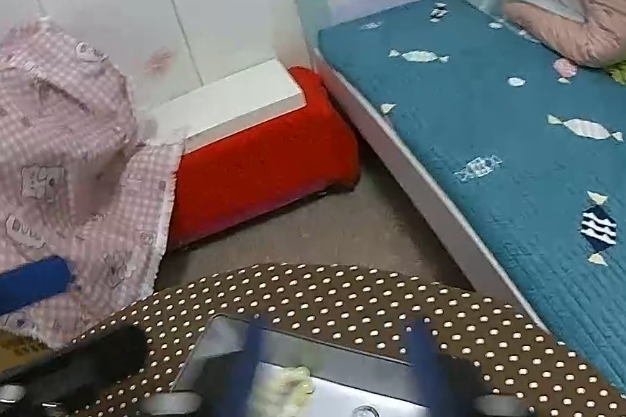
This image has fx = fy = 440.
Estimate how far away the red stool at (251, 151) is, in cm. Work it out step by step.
Real size: about 49.7 cm
Edge pixels: (177, 177), (342, 120)
Size in pixels = sqrt((342 - 177)^2 + (177 - 120)^2) = 175 px
Depth = focal length * real size / size in pixels = 440 * 49.7 / 175 = 125.0 cm
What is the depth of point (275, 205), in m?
1.348
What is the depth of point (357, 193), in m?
1.420
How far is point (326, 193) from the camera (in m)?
1.447
